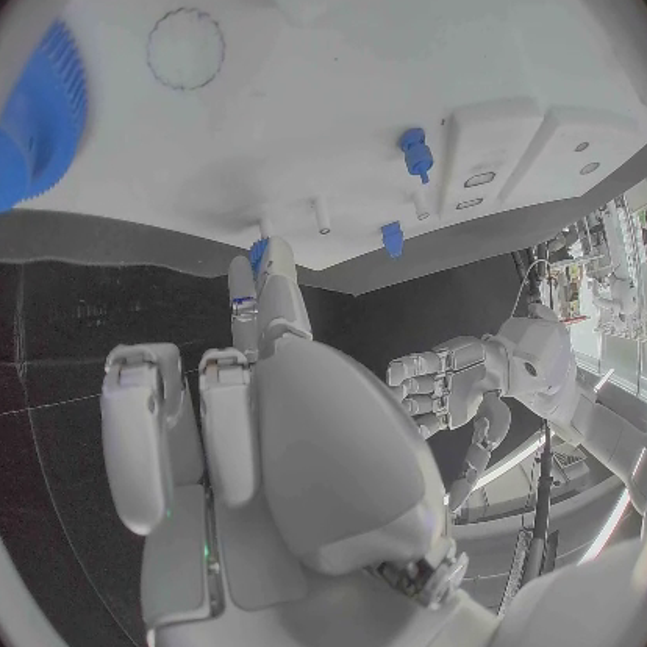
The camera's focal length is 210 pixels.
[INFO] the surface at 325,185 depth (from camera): 118 millimetres
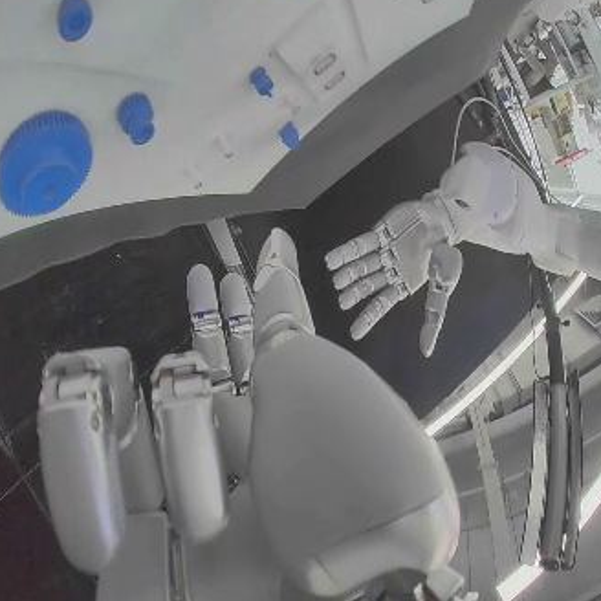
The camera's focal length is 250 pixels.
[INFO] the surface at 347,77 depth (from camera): 207 millimetres
